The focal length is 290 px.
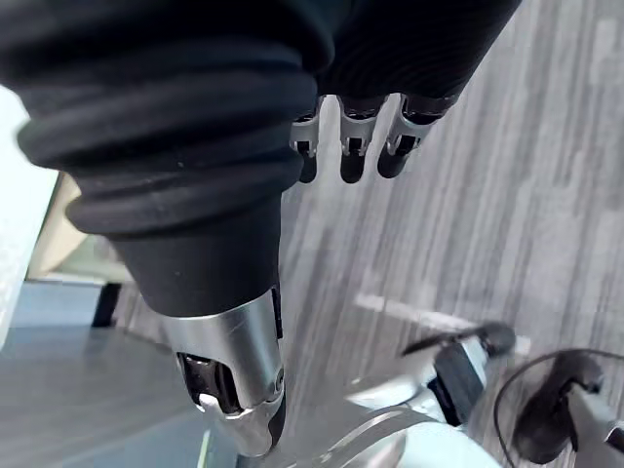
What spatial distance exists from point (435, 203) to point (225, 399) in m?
0.598

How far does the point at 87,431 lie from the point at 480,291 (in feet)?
2.061

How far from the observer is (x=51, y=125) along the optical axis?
0.148 ft

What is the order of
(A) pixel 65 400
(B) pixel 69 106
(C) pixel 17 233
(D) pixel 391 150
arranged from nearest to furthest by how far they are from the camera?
(B) pixel 69 106 → (D) pixel 391 150 → (C) pixel 17 233 → (A) pixel 65 400

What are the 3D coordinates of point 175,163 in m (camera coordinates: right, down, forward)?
(-0.022, -0.014, 0.049)

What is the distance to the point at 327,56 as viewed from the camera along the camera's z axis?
5.7 centimetres

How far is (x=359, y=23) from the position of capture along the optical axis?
63mm

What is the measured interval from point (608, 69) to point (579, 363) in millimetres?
511

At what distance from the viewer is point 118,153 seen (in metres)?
0.047

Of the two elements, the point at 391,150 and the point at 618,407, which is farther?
the point at 618,407

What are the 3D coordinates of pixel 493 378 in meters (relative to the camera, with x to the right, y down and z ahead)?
(0.324, 0.229, 0.505)

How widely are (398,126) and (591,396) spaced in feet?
1.680

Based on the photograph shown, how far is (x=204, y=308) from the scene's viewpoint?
0.205 ft

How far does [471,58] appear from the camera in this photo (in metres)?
0.078

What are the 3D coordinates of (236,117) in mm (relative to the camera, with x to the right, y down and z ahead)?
(-11, -21, 48)

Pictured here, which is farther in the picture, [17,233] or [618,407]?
[618,407]

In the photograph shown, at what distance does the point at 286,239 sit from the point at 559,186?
0.535m

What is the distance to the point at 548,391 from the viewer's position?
0.468 meters

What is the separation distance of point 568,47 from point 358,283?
594 mm

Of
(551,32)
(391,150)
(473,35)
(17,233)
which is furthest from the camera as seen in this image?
(551,32)

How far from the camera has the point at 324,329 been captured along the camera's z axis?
0.637 metres

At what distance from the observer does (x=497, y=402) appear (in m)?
0.498
